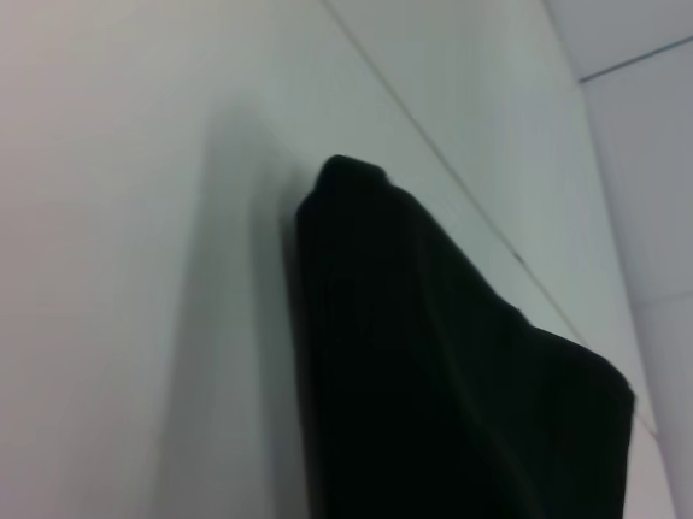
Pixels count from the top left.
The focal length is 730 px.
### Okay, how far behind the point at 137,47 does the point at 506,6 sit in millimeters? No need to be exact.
534mm.

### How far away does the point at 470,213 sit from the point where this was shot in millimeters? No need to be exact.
444mm.

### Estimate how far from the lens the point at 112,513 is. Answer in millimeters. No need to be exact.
154mm.

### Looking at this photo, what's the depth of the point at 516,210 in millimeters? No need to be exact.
547mm.

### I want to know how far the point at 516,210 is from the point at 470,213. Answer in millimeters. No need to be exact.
115mm.

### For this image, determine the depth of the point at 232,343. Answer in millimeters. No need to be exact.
205mm.

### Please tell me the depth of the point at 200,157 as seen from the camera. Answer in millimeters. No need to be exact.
218mm.

